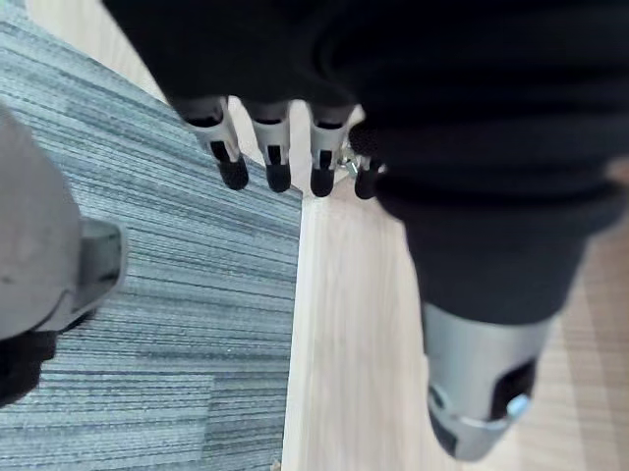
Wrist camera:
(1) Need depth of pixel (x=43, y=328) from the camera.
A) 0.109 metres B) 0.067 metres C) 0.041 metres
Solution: A
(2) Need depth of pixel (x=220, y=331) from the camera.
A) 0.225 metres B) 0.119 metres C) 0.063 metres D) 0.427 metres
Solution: D
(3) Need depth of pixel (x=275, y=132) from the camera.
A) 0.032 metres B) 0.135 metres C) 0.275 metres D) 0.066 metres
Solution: B
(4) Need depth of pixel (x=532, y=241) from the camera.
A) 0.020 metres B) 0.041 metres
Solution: B
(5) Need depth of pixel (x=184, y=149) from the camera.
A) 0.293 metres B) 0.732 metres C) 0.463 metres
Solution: C
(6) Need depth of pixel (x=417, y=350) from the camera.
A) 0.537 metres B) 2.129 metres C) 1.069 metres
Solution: A
